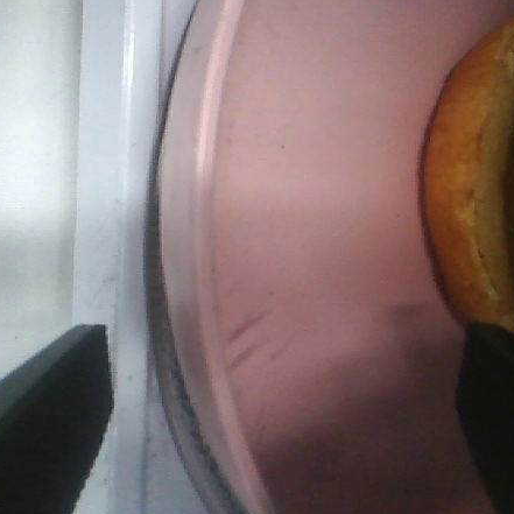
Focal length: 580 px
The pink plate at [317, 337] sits 2 cm from the gripper's fingertips.
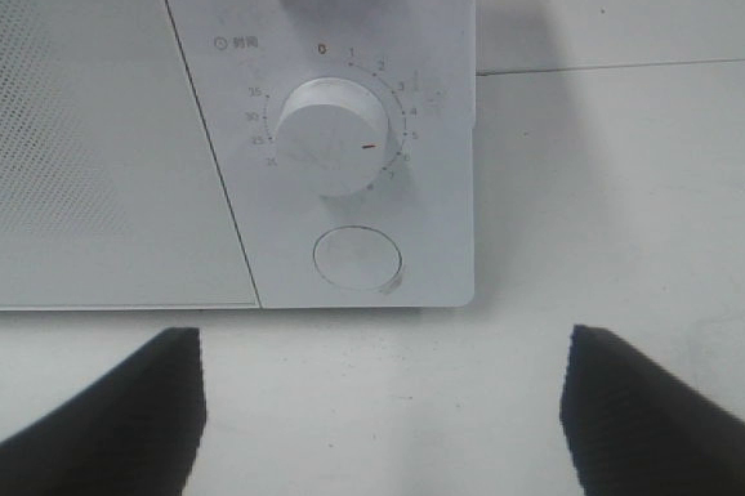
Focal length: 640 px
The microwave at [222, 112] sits 13 cm from the gripper's fingertips.
